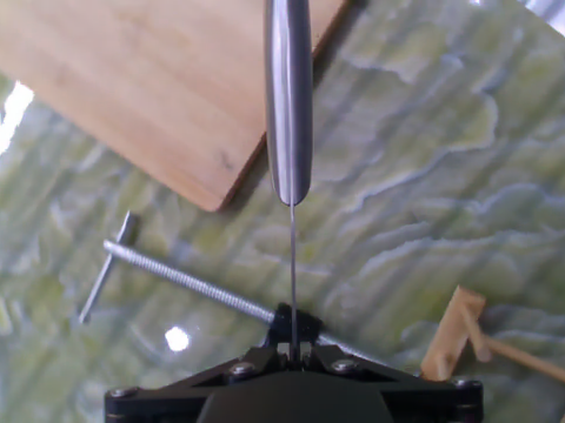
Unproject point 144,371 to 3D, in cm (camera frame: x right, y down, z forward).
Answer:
(-12.2, 14.2, 47.9)

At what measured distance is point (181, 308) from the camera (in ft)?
1.532

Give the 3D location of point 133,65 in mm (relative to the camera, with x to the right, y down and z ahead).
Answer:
(-122, -120, 442)

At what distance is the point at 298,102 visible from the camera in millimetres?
156

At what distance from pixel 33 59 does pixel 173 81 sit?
0.128 metres

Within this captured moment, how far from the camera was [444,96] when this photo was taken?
0.404 meters

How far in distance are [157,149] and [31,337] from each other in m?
0.219

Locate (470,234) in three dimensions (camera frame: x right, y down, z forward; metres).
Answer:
(0.146, 0.018, 0.408)

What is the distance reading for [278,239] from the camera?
17.43 inches

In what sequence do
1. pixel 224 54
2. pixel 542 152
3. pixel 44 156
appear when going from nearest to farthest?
pixel 542 152
pixel 224 54
pixel 44 156

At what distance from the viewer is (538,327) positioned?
15.80 inches

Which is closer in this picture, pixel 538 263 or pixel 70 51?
pixel 538 263

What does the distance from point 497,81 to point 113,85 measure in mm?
306

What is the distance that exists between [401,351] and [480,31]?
0.257 metres

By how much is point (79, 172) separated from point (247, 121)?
0.165 metres

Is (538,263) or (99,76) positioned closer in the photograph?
(538,263)

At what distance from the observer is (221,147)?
431mm

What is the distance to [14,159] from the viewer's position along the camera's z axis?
49.3cm

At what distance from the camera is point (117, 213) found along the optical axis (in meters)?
0.474

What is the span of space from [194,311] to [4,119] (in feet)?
0.806

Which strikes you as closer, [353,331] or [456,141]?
[456,141]

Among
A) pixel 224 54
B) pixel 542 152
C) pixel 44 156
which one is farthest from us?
pixel 44 156

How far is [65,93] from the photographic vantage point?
0.458 meters
